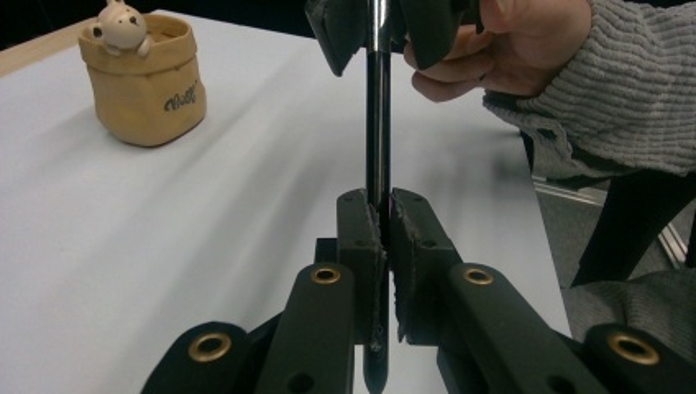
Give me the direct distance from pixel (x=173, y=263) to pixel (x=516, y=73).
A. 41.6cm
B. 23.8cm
B. 23.8cm
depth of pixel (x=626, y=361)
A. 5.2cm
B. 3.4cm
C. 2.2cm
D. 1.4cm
A. 5.2cm
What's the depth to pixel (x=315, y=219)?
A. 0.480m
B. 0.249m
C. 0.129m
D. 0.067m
B. 0.249m
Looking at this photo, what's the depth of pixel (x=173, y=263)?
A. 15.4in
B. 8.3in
B. 8.3in
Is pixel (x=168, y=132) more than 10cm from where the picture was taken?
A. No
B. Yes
B. Yes
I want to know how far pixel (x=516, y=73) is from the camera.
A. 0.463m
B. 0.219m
B. 0.219m
